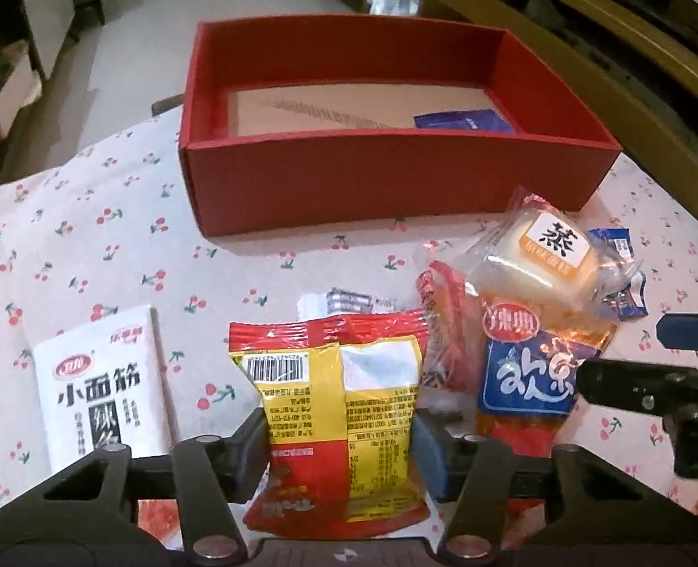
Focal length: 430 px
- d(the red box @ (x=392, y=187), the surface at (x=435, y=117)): 12.4 centimetres.
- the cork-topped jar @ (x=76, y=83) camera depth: Cork-topped jar not visible.
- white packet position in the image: (x=99, y=388)
